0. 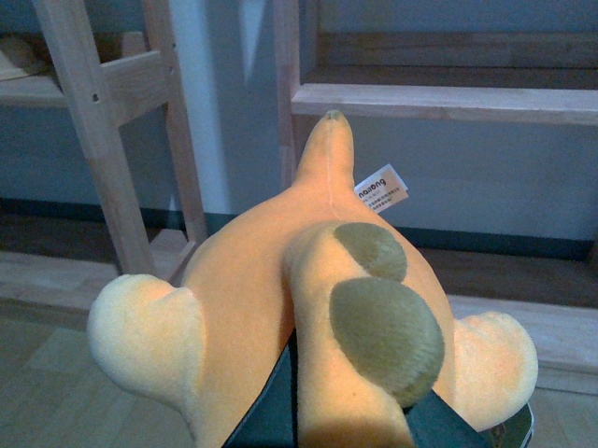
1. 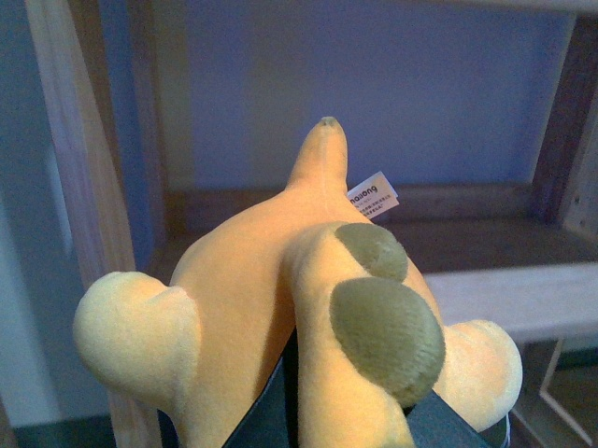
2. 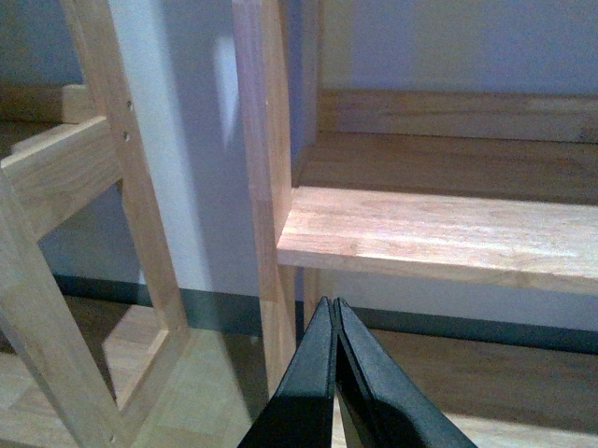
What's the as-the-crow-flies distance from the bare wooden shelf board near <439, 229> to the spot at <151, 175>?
~51.7 centimeters
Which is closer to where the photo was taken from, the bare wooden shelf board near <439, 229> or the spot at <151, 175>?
Closer: the bare wooden shelf board near <439, 229>
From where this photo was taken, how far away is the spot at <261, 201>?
Somewhere near 28.0 centimeters.
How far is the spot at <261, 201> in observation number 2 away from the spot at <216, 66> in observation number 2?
I'd say 34.2 centimeters.
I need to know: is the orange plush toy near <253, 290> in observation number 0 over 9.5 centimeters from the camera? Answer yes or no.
yes
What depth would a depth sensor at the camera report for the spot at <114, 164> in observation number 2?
It's about 53.9 centimeters away.
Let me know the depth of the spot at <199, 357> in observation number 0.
12.0 centimeters from the camera.
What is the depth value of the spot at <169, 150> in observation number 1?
Approximately 52.0 centimeters.
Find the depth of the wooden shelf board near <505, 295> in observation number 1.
I'd estimate 37.9 centimeters.
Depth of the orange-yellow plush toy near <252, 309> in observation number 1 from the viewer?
The camera is 11.4 centimeters from the orange-yellow plush toy near <252, 309> in observation number 1.
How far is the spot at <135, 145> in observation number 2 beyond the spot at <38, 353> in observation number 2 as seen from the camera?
14.6 centimeters, approximately.
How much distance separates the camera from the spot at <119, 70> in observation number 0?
The depth is 55.5 centimeters.
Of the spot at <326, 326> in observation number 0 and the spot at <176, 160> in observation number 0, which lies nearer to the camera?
That's the spot at <326, 326> in observation number 0.
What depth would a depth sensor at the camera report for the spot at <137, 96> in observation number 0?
About 60.6 centimeters from the camera.
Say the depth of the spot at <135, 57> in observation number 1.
It's about 42.6 centimeters away.
